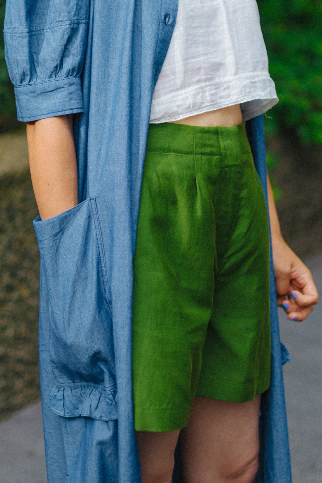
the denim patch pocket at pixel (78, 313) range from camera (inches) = 53
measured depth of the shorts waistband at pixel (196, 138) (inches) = 55
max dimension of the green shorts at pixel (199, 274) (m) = 0.50
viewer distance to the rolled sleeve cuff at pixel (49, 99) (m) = 1.31
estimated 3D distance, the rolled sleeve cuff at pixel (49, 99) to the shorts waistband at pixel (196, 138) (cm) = 25
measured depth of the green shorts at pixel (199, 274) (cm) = 140
